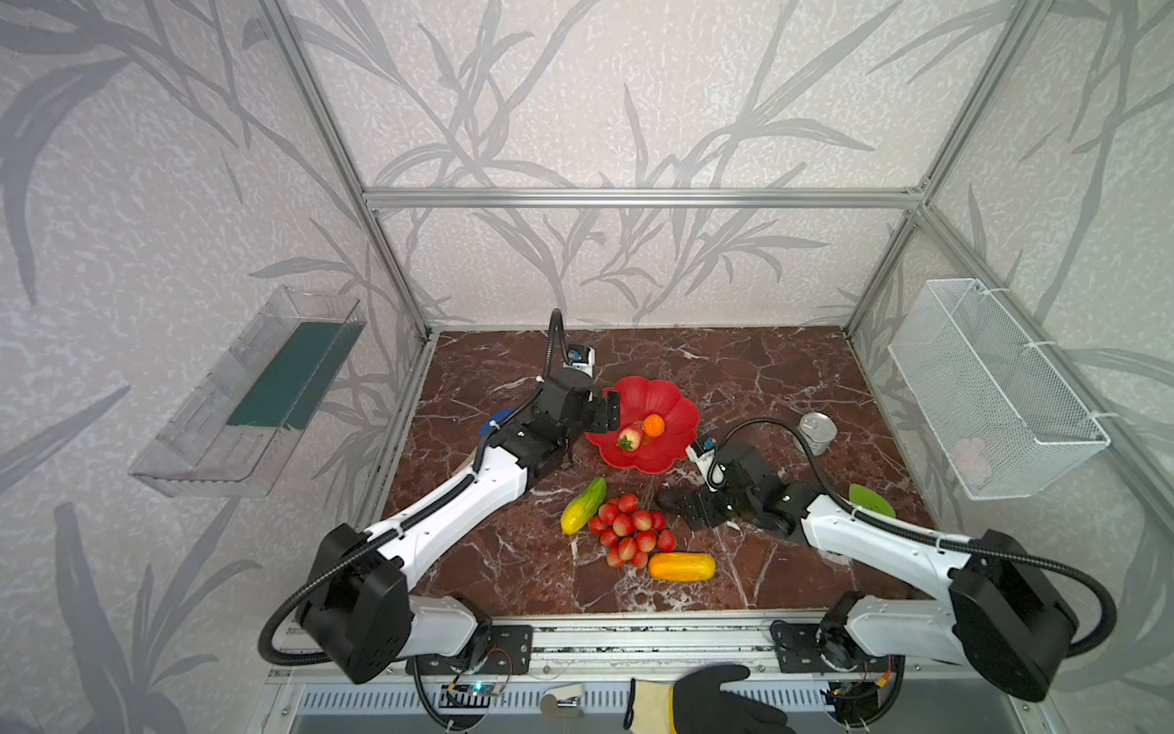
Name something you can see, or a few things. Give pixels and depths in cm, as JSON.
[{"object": "red fake grape bunch", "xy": [627, 534], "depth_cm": 82.7}]
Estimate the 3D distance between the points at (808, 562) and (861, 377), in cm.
52.3
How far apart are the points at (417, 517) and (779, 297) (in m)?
1.051
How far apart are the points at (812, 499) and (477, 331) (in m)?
0.943
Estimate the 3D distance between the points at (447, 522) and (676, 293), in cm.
87.7
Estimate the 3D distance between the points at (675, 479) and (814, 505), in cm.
38.8
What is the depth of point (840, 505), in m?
0.581
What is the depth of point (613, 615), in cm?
79.8
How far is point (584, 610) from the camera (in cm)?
79.7
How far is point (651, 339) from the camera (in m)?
1.220
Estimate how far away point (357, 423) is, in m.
0.990
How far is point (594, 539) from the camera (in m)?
0.876
